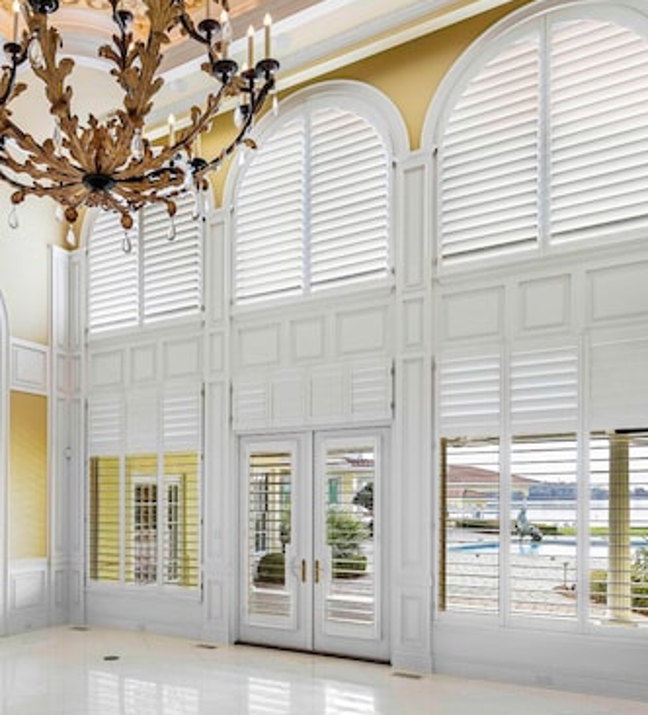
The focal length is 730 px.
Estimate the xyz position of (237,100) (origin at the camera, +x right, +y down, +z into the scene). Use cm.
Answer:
(-88, -244, 730)

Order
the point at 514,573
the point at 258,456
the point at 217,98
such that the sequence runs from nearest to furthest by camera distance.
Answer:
1. the point at 217,98
2. the point at 514,573
3. the point at 258,456

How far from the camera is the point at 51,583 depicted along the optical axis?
7.47m

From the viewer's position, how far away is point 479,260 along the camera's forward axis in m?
6.40

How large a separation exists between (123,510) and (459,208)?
4.52 m

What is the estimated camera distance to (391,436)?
653 centimetres

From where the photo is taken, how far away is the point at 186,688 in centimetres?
524

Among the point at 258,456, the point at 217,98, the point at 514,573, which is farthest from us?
the point at 258,456

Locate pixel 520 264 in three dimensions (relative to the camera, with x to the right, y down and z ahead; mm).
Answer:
(1514, -703, 6231)

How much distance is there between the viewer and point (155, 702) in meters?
4.86

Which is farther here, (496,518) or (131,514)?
(131,514)

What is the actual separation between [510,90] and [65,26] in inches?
146

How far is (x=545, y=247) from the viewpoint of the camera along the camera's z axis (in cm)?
620

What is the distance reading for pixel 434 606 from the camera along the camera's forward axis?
610 cm

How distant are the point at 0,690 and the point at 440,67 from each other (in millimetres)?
6237

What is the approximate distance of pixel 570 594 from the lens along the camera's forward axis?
5.68 metres

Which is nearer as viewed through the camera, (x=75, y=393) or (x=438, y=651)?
(x=438, y=651)

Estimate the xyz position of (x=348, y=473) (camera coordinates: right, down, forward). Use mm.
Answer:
(198, 1075, 6694)

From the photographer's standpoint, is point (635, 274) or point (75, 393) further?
point (75, 393)

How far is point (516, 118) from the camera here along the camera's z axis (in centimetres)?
644

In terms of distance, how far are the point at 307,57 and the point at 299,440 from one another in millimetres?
3504

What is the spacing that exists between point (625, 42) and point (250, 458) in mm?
4555

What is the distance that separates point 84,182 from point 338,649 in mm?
4620
